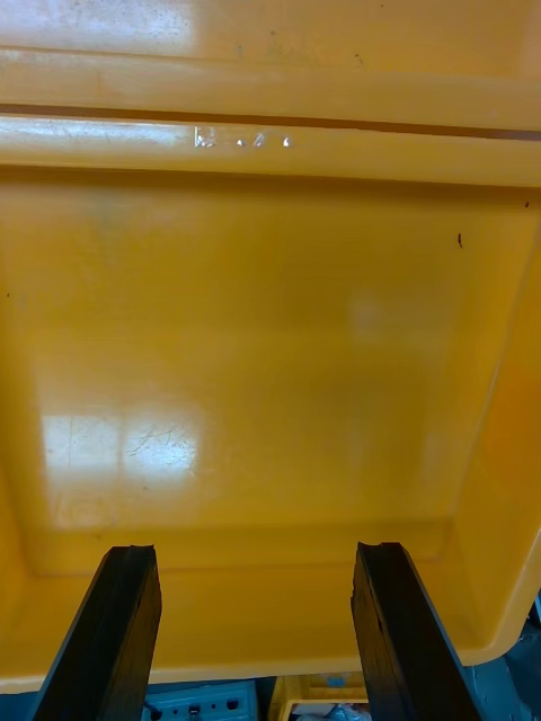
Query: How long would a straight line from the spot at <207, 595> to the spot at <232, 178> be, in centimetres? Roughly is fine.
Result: 27 centimetres
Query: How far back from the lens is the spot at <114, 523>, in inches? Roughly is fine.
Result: 12 inches
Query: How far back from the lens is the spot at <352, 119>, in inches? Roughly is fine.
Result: 6 inches
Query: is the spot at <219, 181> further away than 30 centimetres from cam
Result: nope
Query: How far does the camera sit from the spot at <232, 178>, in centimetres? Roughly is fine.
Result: 21 centimetres
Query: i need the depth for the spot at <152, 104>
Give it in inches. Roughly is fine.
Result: 5 inches
